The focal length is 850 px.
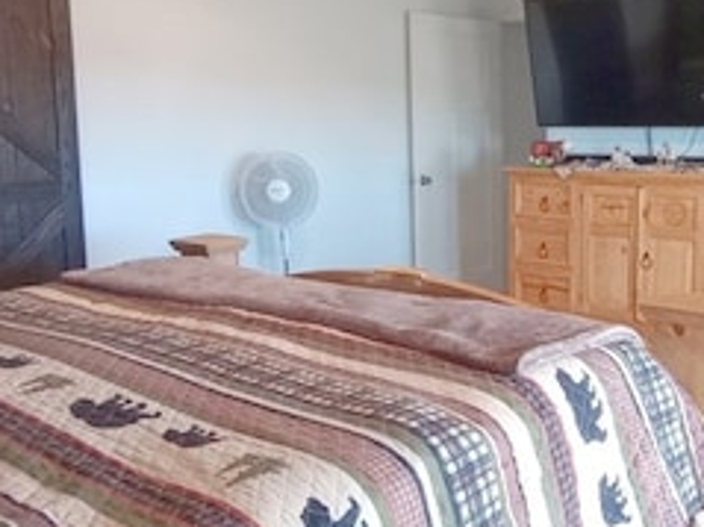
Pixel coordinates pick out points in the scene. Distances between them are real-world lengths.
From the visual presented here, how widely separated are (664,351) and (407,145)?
353cm

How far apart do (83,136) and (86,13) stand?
0.53 metres

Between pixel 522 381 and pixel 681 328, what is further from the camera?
pixel 681 328

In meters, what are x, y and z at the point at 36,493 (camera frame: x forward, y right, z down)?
(1.17, -0.38, 0.28)

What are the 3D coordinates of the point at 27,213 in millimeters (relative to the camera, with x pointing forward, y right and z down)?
(3824, -1288, -215)

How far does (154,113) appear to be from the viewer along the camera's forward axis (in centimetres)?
411

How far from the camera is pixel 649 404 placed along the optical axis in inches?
60.4

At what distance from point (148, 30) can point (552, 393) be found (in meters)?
3.19

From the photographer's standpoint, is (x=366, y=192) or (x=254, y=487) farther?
(x=366, y=192)

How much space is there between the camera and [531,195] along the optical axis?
4024 mm

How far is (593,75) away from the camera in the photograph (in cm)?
393

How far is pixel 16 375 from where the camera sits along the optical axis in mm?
1652

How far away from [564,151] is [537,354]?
9.75 feet

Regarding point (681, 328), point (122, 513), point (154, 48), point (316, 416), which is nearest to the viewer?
point (122, 513)

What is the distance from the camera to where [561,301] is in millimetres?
3979

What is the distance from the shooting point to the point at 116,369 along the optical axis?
165 centimetres

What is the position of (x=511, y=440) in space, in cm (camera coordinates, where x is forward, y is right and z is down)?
(129, 25, 27)

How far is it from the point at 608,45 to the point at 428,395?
2955 mm

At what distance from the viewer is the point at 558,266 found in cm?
397

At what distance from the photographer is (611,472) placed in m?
1.43

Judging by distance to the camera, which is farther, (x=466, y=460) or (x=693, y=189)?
(x=693, y=189)

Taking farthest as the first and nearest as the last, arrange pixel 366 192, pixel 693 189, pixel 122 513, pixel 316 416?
pixel 366 192 → pixel 693 189 → pixel 316 416 → pixel 122 513

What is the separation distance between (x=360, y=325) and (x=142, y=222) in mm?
2578
